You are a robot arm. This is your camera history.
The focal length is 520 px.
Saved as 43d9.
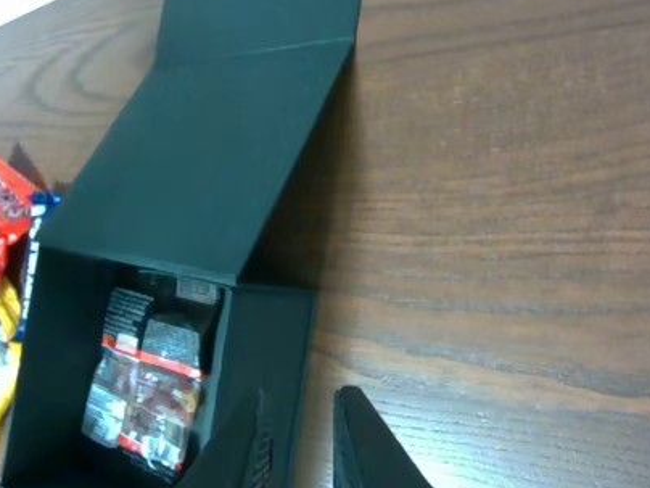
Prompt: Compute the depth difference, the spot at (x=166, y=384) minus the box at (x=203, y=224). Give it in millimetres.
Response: 76

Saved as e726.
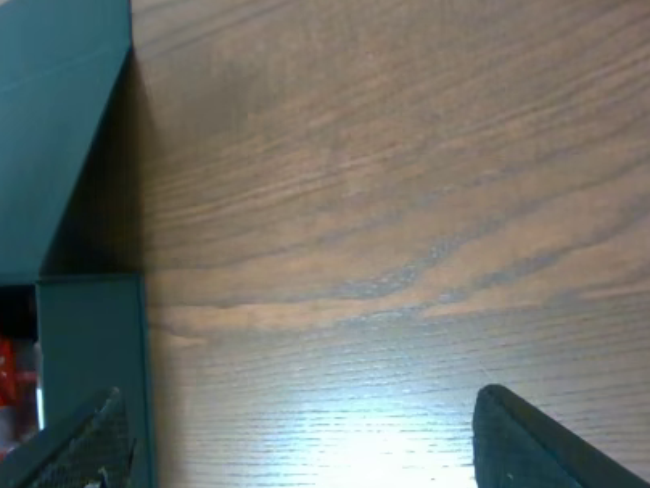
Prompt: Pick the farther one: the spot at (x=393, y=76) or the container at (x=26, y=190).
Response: container at (x=26, y=190)

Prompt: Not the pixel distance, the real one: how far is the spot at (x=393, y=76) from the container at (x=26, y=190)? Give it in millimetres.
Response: 246

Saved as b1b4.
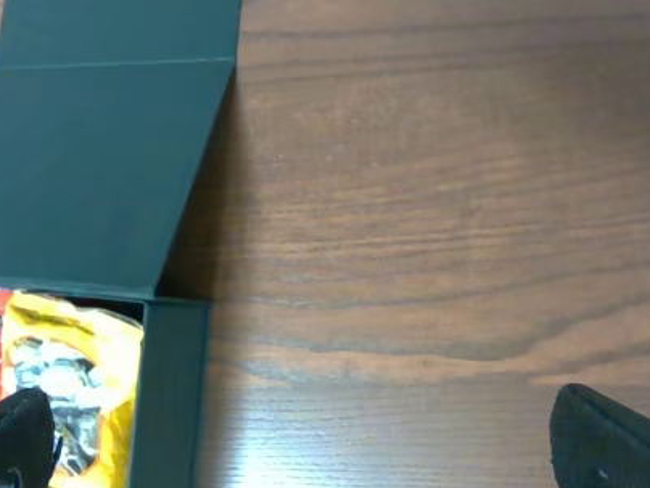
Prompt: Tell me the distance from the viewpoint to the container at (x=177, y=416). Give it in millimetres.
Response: 297

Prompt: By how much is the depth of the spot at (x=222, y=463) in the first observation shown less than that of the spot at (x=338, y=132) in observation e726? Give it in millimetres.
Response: 228

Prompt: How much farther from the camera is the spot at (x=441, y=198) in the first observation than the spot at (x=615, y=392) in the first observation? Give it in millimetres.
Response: 53

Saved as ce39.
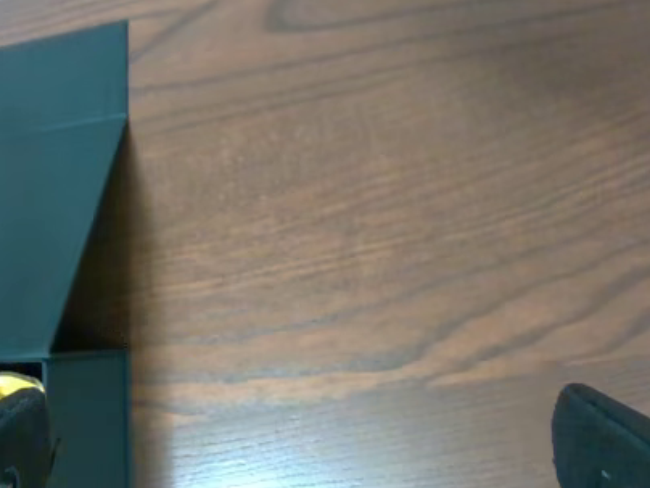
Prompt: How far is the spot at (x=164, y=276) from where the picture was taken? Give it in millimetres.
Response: 349

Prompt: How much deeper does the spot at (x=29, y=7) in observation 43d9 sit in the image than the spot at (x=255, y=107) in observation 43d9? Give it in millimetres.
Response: 249

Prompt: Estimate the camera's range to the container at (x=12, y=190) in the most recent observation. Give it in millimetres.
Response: 348

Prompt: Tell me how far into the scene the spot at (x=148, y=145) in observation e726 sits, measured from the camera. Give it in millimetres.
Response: 356

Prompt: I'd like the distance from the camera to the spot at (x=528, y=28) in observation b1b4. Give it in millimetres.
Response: 324

